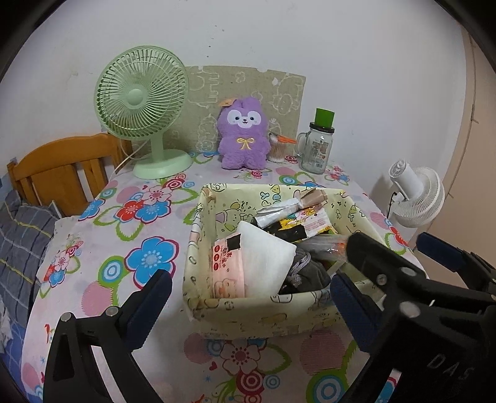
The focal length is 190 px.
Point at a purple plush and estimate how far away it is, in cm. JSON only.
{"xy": [241, 123], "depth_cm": 45.3}
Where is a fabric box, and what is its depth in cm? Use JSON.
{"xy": [224, 205], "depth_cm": 23.6}
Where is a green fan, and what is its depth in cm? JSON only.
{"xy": [142, 88], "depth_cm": 25.9}
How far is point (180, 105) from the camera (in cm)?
33.3
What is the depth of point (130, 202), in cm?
34.6
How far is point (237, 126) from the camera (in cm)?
45.3
